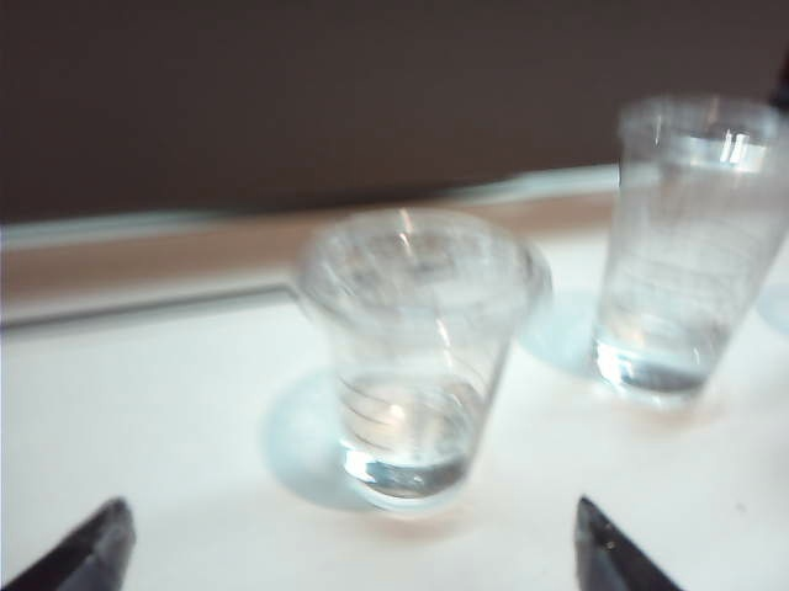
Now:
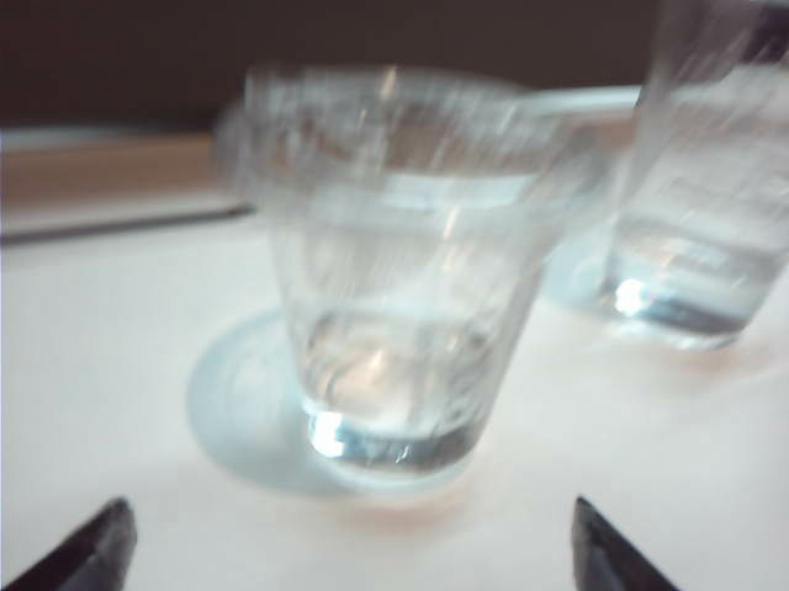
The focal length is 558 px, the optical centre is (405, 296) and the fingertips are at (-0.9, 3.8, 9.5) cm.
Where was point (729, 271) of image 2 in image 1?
[686, 341]
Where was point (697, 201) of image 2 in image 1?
[655, 286]
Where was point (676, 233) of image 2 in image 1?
[641, 311]
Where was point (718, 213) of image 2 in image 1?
[673, 295]
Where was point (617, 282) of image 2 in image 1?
[598, 350]
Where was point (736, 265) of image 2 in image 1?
[691, 336]
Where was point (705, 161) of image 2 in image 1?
[658, 254]
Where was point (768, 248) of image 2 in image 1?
[716, 322]
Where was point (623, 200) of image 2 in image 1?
[603, 278]
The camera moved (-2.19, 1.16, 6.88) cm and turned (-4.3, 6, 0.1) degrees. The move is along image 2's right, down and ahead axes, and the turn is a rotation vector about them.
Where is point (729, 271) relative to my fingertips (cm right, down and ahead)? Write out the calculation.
In image 1: (686, 341)
Lens distortion: small
Corrected for the turn = (686, 341) rotated by (4.3, -6, -0.1) degrees = (615, 297)
Parallax in x = 615 - 729 = -114 px
Pixels from centre = 615 - 405 = 210 px
Depth = (focal length * move right - pixels from centre * move ahead) / parallax = (558 * (-2.19) - 210 * 6.88) / (-114) = (-1222.02 - 1444.8) / (-114) = -2666.82 / (-114) = 23.4 cm
Right of the camera = (x - centre x) * depth / focal length = (729 - 405) * 23.4 / 558 = 13.6 cm
Down from the camera = (y - centre y) * depth / focal length = (271 - 296) * 23.4 / 558 = -1.0 cm
Offset = (right, down, depth) - fingertips = (13.6, -1.0, 23.4) - (-0.9, 3.8, 9.5) = (14.5, -4.8, 13.9) cm
Between the fingers? no
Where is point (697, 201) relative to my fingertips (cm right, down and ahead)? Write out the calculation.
In image 1: (655, 286)
Lens distortion: small
Corrected for the turn = (655, 286) rotated by (4.3, -6, -0.1) degrees = (589, 245)
Parallax in x = 589 - 697 = -108 px
Pixels from centre = 589 - 405 = 184 px
Depth = (focal length * move right - pixels from centre * move ahead) / parallax = (558 * (-2.19) - 184 * 6.88) / (-108) = (-1222.02 - 1265.92) / (-108) = -2487.94 / (-108) = 23.0 cm
Right of the camera = (x - centre x) * depth / focal length = (697 - 405) * 23.0 / 558 = 12.0 cm
Down from the camera = (y - centre y) * depth / focal length = (201 - 296) * 23.0 / 558 = -3.9 cm
Offset = (right, down, depth) - fingertips = (12.0, -3.9, 23.0) - (-0.9, 3.8, 9.5) = (12.9, -7.7, 13.5) cm
Between the fingers? no
